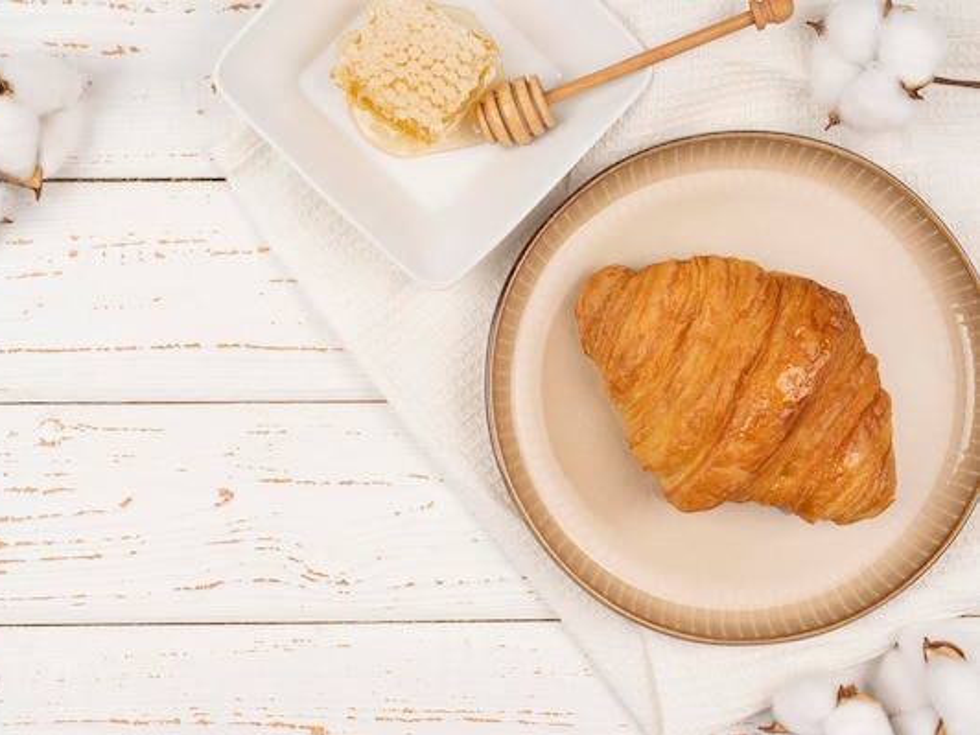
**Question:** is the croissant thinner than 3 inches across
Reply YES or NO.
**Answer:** NO

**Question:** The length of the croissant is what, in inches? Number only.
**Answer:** 5

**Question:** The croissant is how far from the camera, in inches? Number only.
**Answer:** 25

